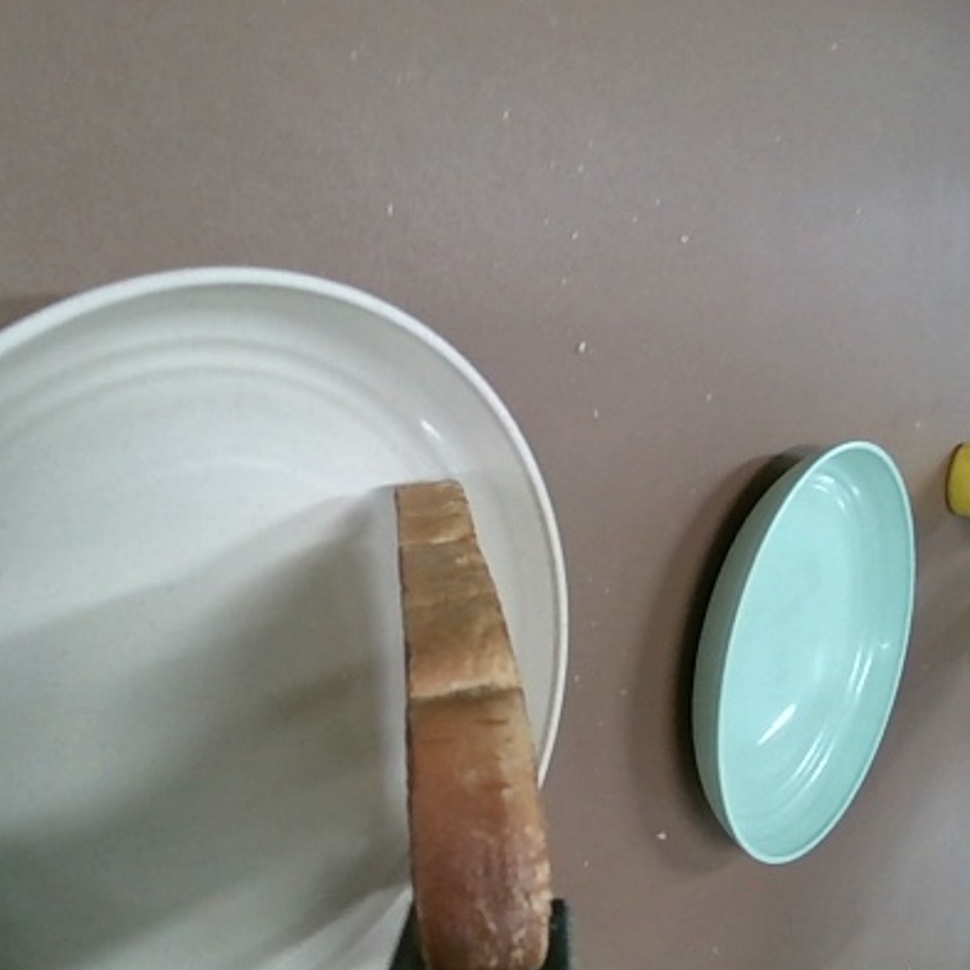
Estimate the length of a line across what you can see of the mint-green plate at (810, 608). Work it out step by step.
Physical span ≈ 19.4 cm
Edges: (751, 853), (854, 443)
Span in the image = √((854 - 751)² + (853 - 443)²) = 423 px
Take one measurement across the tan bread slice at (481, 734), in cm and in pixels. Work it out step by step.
Physical span ≈ 1.7 cm
Edges: (408, 739), (529, 731)
Span in the image = √((529 - 408)² + (739 - 731)²) = 121 px
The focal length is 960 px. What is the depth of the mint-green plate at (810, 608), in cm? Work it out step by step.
Distance = focal length · physical span / span in the image = 960 · 19.4 / 423 = 44.0 cm
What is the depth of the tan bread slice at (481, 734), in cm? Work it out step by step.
Distance = focal length · physical span / span in the image = 960 · 1.7 / 121 = 13.5 cm
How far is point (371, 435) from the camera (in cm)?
24.6
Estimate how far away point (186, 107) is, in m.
0.206
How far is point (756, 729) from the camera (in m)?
0.448
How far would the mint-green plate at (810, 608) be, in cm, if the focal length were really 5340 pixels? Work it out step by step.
Distance = focal length · physical span / span in the image = 5340 · 19.4 / 423 = 244.9 cm
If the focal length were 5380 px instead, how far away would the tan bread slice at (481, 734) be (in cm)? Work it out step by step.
Distance = focal length · physical span / span in the image = 5380 · 1.7 / 121 = 75.6 cm
